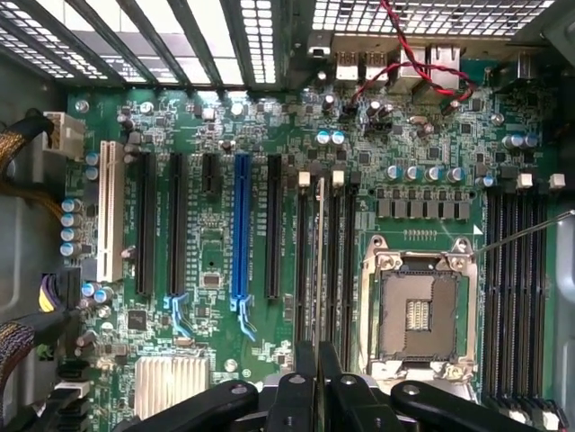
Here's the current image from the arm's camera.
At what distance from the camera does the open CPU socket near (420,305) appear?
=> 23.0 centimetres
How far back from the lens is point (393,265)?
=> 22.7 centimetres
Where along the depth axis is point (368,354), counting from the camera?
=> 22.9 centimetres
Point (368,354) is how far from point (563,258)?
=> 14.2 centimetres
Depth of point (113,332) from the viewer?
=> 22.8 centimetres
